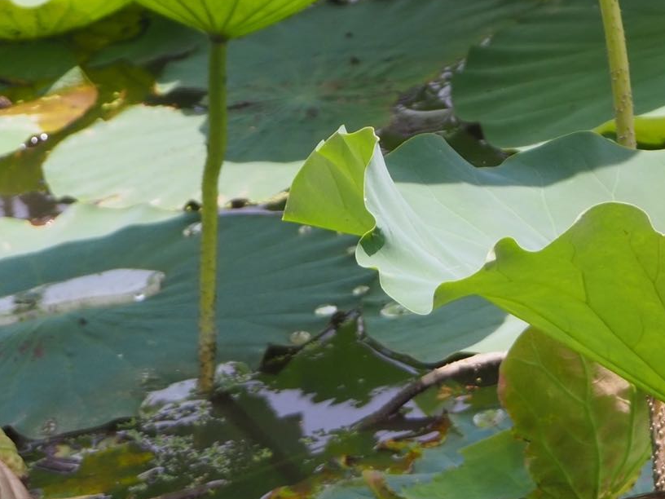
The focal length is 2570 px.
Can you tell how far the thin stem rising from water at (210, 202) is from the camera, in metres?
2.435 metres.

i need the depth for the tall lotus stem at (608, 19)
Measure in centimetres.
220.3 centimetres.

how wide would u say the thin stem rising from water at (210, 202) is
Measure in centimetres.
1.3 centimetres.

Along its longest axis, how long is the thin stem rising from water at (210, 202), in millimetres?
338 millimetres.

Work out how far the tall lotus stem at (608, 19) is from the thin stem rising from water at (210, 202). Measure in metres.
0.456 metres.

